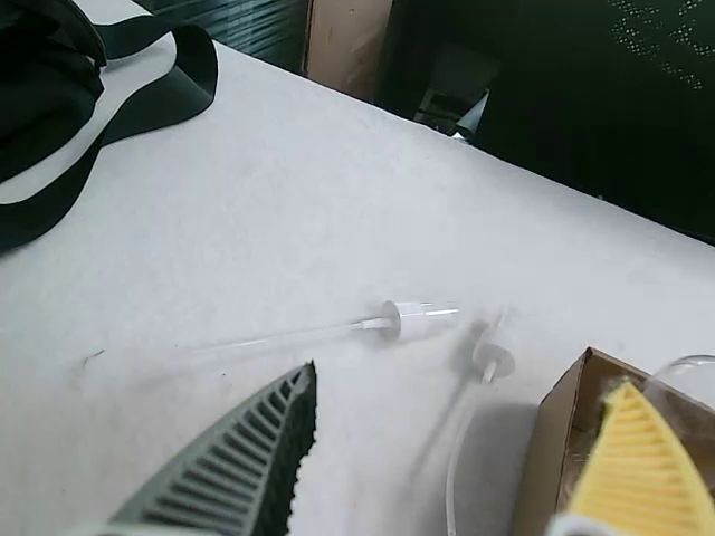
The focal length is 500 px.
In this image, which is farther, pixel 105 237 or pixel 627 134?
pixel 627 134

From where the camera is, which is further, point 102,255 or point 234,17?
point 234,17

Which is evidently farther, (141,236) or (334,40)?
(334,40)

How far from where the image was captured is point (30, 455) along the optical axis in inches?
7.98

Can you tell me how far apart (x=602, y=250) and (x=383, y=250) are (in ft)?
0.565

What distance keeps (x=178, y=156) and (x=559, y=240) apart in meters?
0.279

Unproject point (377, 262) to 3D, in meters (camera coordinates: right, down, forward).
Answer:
(0.011, -0.004, 0.318)

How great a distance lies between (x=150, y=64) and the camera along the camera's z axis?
16.02 inches

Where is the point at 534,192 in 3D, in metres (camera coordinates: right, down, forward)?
(0.142, -0.062, 0.411)

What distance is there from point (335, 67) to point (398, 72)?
0.397 meters

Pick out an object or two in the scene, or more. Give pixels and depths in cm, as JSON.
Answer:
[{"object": "white counter", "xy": [280, 223], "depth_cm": 32.4}]

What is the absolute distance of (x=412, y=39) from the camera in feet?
4.598

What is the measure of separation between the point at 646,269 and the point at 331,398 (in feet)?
0.865

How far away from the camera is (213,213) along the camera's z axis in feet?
1.042

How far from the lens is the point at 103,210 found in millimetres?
300

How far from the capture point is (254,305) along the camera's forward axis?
0.276 metres

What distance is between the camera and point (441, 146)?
430 mm

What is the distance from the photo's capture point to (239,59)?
0.460 m
